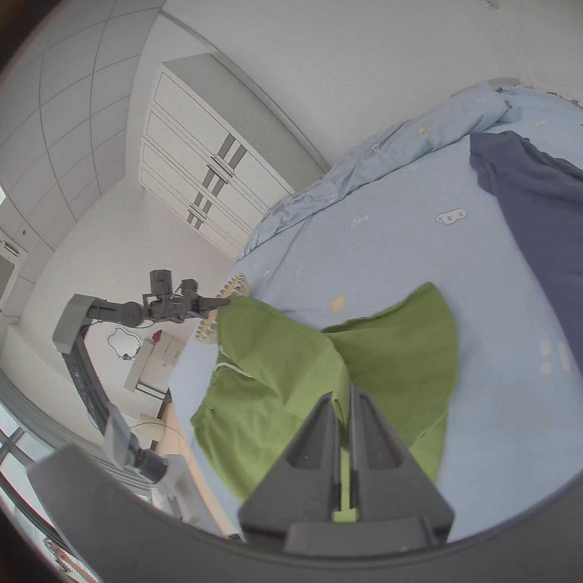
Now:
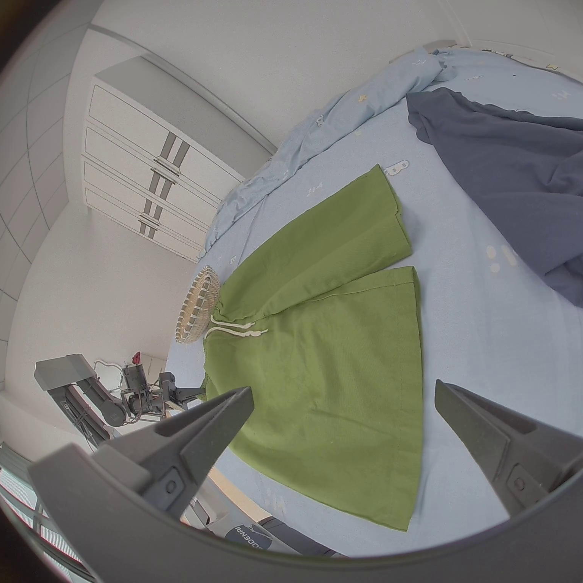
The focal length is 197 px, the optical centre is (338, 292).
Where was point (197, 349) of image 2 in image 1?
[212, 357]
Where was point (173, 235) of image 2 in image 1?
[218, 231]
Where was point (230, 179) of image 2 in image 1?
[281, 190]
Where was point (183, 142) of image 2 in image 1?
[241, 146]
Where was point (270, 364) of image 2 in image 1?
[277, 402]
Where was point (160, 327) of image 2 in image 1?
hidden
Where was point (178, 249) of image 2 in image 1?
[220, 245]
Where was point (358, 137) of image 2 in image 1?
[413, 171]
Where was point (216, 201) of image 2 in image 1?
[264, 208]
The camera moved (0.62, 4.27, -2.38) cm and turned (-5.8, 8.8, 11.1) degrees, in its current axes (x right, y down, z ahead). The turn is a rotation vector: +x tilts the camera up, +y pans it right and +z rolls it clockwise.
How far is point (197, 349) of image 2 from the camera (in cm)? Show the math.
Match in image 1: (212, 357)
Lens distortion: too large to triangulate
Depth by eye ≈ 57.3 cm
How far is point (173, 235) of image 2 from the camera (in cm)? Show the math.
Match in image 1: (218, 231)
Lens distortion: too large to triangulate
Depth by eye ≈ 168.3 cm
